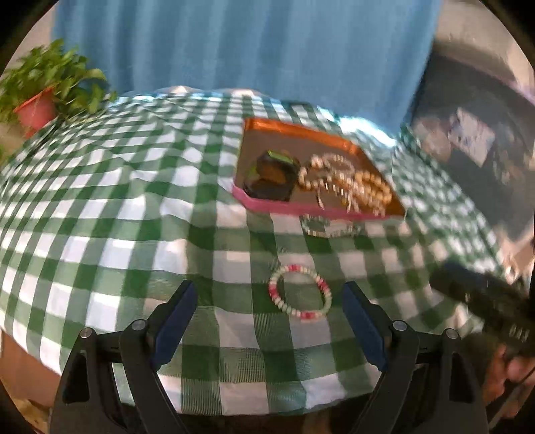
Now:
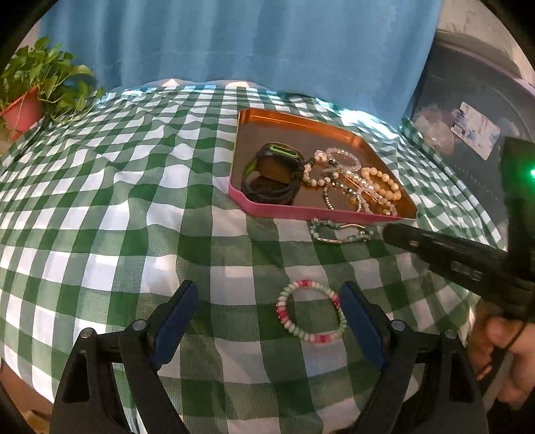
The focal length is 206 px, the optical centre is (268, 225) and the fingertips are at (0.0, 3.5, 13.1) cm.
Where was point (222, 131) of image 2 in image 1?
[228, 137]
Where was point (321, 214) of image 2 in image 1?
[313, 212]
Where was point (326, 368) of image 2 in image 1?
[311, 342]
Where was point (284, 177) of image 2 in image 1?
[281, 179]
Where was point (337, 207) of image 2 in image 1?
[328, 206]
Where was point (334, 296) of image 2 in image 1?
[320, 280]
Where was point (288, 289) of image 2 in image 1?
[279, 271]
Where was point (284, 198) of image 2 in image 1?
[280, 197]
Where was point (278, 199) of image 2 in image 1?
[275, 198]
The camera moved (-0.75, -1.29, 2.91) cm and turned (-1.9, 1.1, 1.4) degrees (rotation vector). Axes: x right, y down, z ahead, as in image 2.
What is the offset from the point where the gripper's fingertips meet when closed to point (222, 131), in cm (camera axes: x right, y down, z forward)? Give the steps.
Match in image 1: (228, 137)
Lens distortion: small
Corrected for the turn = (228, 137) rotated by (1.9, -1.1, -1.4) degrees = (221, 130)
Shift in x = 221 - 222 = -1 px, too small to triangulate
Estimated depth ≈ 28.6 cm
Right of the camera ≈ -7.0 cm
Down from the camera ≈ -14.4 cm
Offset = (right, down, depth) - fingertips = (-7.0, -14.4, 28.6) - (0.0, 3.5, 13.1) = (-7.0, -17.9, 15.5) cm
Between the fingers? no
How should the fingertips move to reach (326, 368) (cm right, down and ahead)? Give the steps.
Match in image 1: (311, 342)
Lens distortion: too large to triangulate
Estimated depth ≈ 11.2 cm
Right of the camera ≈ 4.0 cm
Down from the camera ≈ 9.8 cm
Offset = (right, down, depth) - fingertips = (4.0, 9.8, 11.2) - (0.0, 3.5, 13.1) = (4.0, 6.3, -1.9) cm
Between the fingers? no
